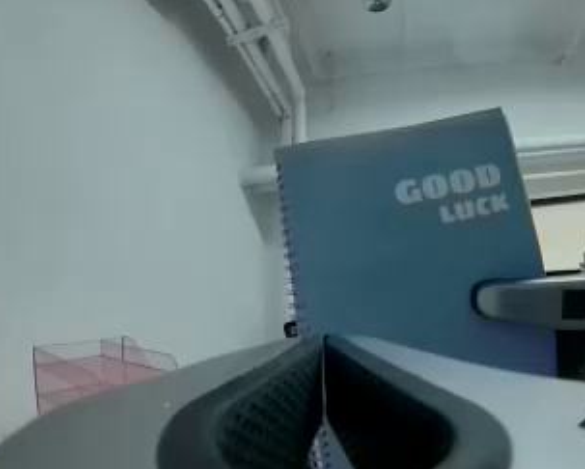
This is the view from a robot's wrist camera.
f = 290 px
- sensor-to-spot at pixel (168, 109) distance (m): 1.30
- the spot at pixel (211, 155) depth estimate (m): 1.67
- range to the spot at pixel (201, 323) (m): 1.61
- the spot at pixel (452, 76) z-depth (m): 1.87
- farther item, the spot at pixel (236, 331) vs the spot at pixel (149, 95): spot at pixel (236, 331)
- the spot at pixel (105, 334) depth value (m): 1.03
